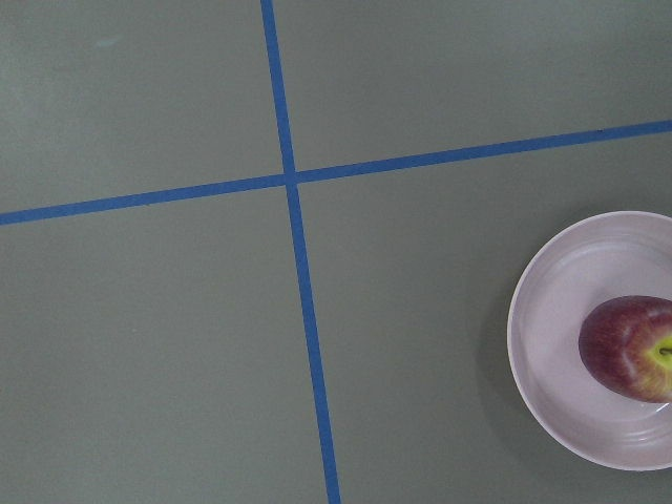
- Can you measure point 364,16 to point 313,182 in m? Format: JSON
- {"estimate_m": 0.156}
- Give me the range from the camera to point 141,288. (in m) Format: JSON
- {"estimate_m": 0.417}
- please estimate depth for point 433,86
(in m) Format: JSON
- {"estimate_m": 0.427}
- Please tell me the depth of point 540,281 as seen from the camera. (in m) Format: JSON
- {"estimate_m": 0.405}
- Find the real distance, not the image one, between point 141,288 and point 433,86. (in m) Format: JSON
- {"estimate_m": 0.308}
